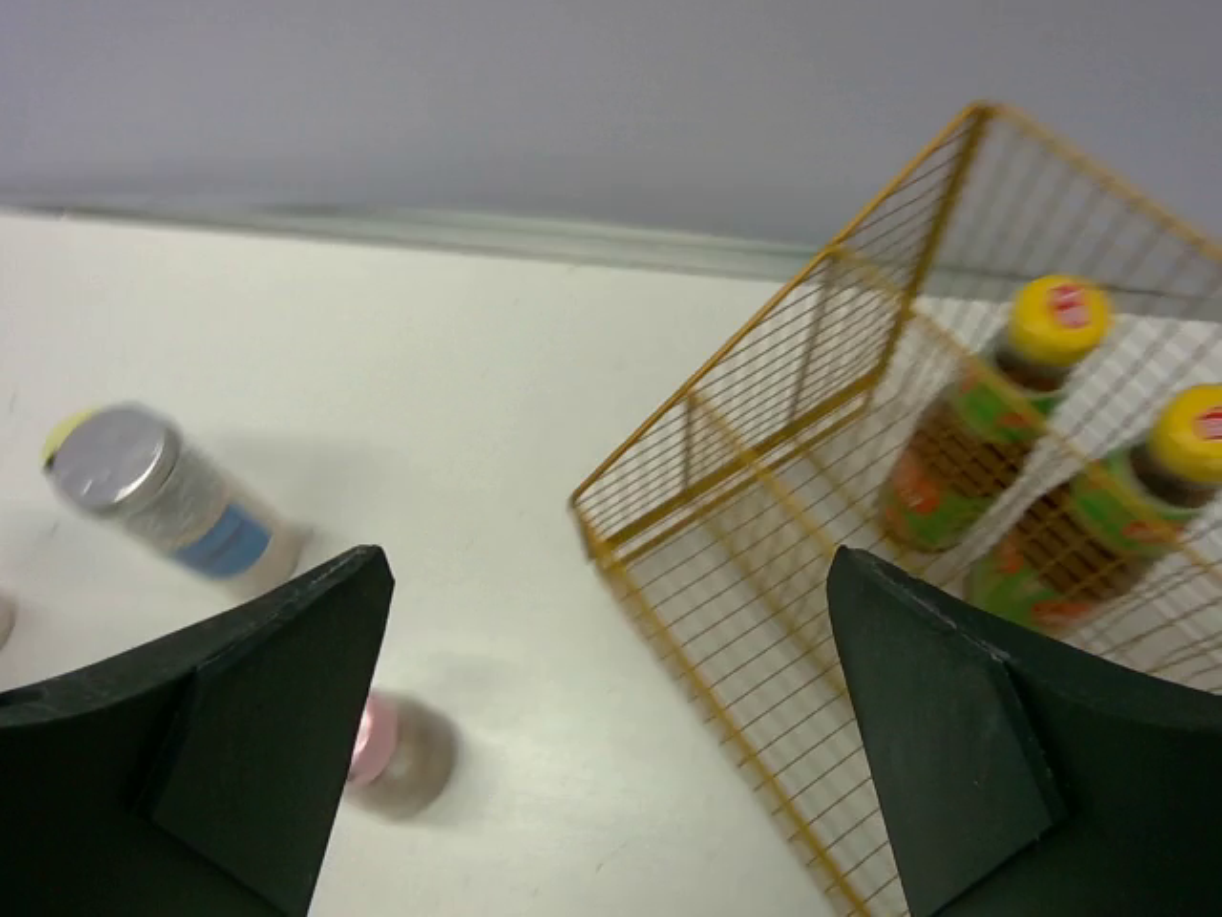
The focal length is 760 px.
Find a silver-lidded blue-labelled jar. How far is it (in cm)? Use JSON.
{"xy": [125, 467], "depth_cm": 35.8}
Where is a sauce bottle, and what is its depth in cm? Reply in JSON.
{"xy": [969, 447], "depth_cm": 31.6}
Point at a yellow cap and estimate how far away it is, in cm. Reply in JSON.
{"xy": [1062, 314], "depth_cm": 25.9}
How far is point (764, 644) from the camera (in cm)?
43.5
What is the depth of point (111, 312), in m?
0.61
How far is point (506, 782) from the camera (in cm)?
41.3
